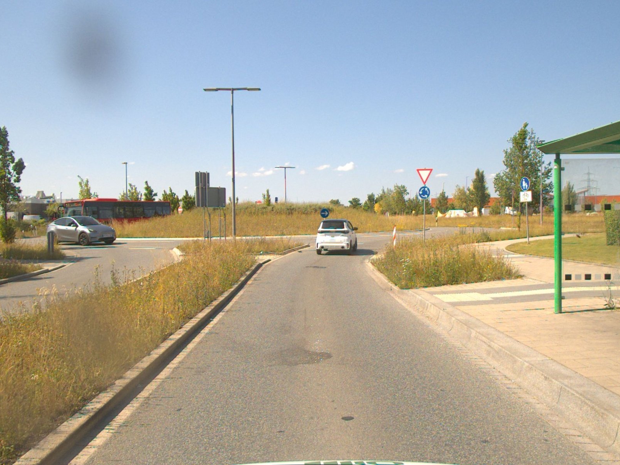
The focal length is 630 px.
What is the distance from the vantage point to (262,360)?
722 centimetres

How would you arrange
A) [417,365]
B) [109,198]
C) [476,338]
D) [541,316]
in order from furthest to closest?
[109,198] > [541,316] > [476,338] > [417,365]

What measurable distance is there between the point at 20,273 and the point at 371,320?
14.3m

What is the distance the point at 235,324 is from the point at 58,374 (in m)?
4.79

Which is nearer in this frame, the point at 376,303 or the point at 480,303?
the point at 480,303

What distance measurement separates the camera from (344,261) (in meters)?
23.5

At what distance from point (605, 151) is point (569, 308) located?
2.34 m

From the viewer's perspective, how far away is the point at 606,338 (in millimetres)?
7222

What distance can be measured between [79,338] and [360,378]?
2933 millimetres

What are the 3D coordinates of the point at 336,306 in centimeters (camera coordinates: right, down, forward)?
(52, 137, 1213)

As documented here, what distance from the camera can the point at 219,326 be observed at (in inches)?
381

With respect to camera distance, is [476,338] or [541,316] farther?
[541,316]

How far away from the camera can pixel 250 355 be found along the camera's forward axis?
24.8ft

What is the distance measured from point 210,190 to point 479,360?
23485 millimetres

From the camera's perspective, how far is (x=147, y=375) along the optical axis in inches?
247

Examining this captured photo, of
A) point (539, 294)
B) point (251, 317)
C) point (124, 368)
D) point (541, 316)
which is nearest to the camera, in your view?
point (124, 368)

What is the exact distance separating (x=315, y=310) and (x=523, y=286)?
445cm

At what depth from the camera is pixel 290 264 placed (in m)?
22.3

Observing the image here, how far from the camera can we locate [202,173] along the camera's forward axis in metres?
29.0

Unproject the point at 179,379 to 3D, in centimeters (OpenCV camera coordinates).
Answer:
(-134, 143, 643)

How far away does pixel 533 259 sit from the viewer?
2014 cm

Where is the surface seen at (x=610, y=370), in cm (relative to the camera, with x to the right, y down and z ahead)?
(278, 122, 576)
